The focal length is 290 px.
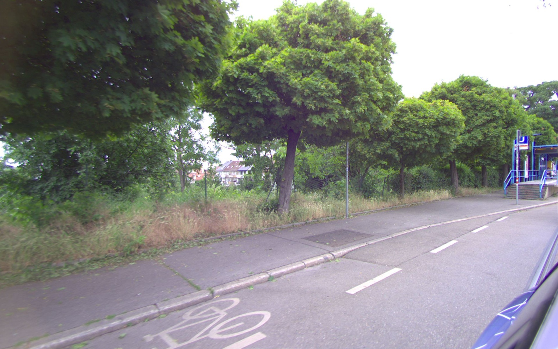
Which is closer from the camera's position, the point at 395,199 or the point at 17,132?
the point at 17,132

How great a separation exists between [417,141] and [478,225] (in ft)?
12.9

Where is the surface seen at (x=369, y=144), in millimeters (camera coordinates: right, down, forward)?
(3879, -1054, 11909)

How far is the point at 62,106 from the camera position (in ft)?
14.9

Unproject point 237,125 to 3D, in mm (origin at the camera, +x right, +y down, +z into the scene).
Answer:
(-967, -1134, 7423)

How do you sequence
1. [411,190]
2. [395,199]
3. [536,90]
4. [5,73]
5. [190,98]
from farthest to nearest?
[536,90] > [411,190] > [395,199] > [190,98] > [5,73]

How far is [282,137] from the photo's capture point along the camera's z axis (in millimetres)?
9700

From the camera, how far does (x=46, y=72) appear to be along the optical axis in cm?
373

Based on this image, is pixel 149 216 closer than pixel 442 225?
Yes

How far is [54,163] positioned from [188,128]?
9174 mm

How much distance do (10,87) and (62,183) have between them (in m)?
9.29

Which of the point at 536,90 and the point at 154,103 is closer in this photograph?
the point at 154,103

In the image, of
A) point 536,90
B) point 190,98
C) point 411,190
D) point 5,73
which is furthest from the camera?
point 536,90

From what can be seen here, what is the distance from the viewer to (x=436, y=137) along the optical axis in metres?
11.4

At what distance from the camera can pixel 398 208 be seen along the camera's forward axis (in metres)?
11.8

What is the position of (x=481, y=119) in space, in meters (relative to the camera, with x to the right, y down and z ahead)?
(11.29, -2.70, 15.78)

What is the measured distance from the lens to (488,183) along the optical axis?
24627 mm

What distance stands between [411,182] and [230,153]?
55.3 ft

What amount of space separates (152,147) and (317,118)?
355 inches

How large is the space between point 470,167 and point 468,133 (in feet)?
25.9

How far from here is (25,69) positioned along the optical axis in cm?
392

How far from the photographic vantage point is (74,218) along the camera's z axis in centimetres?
589

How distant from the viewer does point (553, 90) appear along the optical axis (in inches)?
1798
